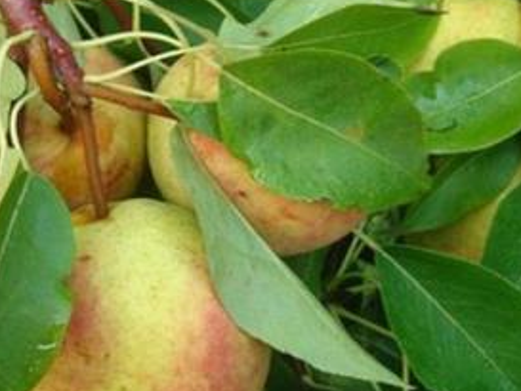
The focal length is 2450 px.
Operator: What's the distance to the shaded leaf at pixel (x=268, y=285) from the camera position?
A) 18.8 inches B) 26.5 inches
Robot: B)
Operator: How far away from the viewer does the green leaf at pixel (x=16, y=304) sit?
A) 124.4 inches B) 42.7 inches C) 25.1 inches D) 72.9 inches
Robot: C)
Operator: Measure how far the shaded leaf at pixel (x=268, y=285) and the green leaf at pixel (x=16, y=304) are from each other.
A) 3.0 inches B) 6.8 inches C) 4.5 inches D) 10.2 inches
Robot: A)
